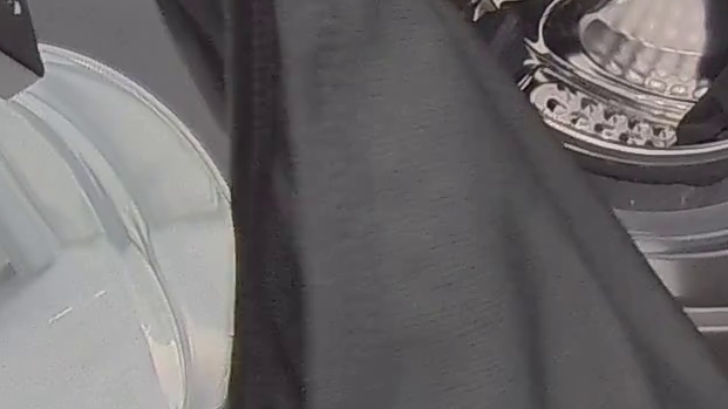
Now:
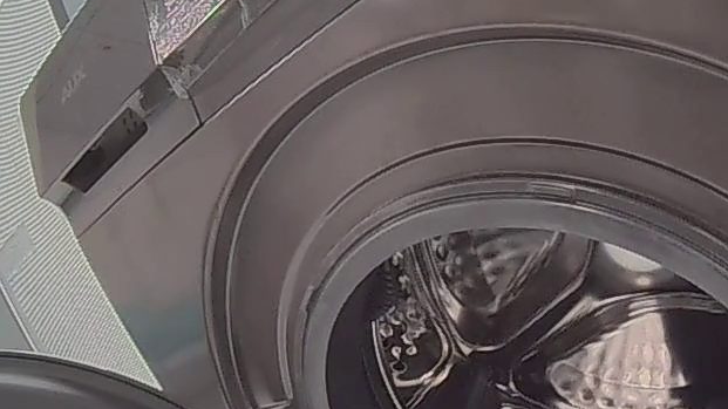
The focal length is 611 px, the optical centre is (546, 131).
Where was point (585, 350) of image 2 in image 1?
[619, 2]
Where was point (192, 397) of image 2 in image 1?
out of view
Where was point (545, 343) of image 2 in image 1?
out of view
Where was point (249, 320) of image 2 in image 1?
out of view
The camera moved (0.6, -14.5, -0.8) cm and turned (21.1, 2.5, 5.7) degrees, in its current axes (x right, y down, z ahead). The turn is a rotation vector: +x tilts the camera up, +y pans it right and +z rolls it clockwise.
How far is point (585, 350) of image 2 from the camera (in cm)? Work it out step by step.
Same point in image 1: (619, 2)
Lens distortion: too large to triangulate
Depth ≈ 63.3 cm
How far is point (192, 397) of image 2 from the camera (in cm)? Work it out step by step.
Same point in image 1: out of view, so can't triangulate
Depth ≈ 39.3 cm
